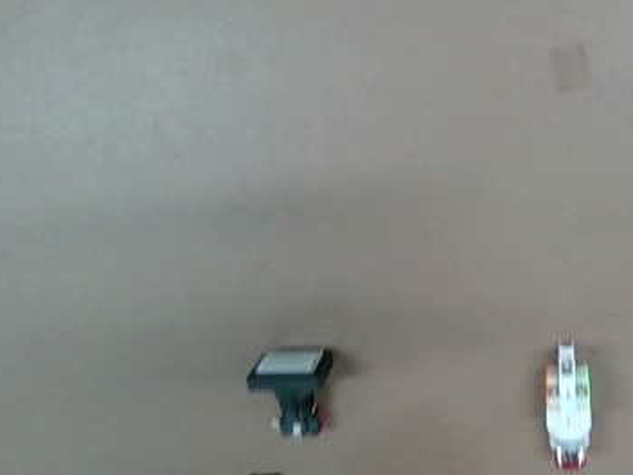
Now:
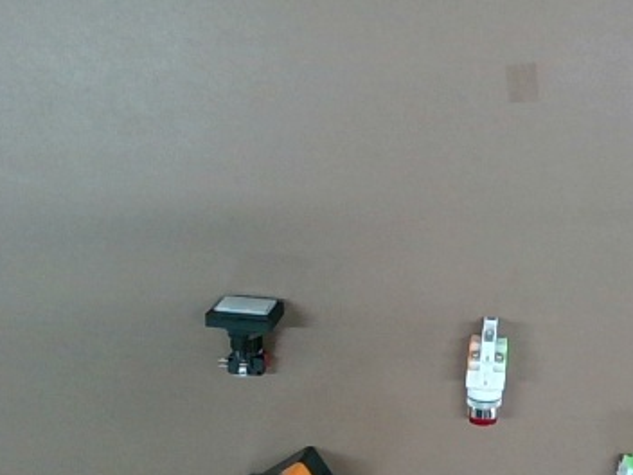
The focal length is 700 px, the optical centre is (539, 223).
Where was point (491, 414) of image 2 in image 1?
[579, 455]
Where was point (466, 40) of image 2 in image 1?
[499, 25]
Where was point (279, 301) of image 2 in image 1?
[326, 351]
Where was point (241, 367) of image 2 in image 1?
[296, 426]
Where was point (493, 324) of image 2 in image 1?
[569, 353]
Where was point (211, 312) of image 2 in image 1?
[253, 375]
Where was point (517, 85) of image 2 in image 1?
[564, 71]
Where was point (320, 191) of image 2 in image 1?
[355, 222]
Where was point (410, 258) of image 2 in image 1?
[466, 286]
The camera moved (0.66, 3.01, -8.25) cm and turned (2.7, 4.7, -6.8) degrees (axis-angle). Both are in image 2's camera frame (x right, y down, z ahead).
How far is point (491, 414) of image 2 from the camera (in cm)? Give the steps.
Match in image 1: (579, 455)
Lens distortion: small
Without the rotation = (579, 455) rotated by (-2.7, -4.7, 6.8) degrees = (492, 492)
Parallax in y = 492 - 414 = 78 px
Pixels from centre = 492 - 223 = 269 px
Depth = (focal length · move down - pixels from centre · move ahead) / parallax = (700 · 3.01 - 269 · (-8.25)) / 78 = (2107 - (-2219.25)) / 78 = 4326.25 / 78 = 55.5 cm
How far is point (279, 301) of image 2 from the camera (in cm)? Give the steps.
Match in image 1: (326, 351)
Lens distortion: small
Without the rotation = (326, 351) rotated by (-2.7, -4.7, 6.8) degrees = (243, 359)
Parallax in y = 359 - 301 = 58 px
Pixels from centre = 359 - 223 = 136 px
Depth = (focal length · move down - pixels from centre · move ahead) / parallax = (700 · 3.01 - 136 · (-8.25)) / 58 = (2107 - (-1122)) / 58 = 3229 / 58 = 55.7 cm
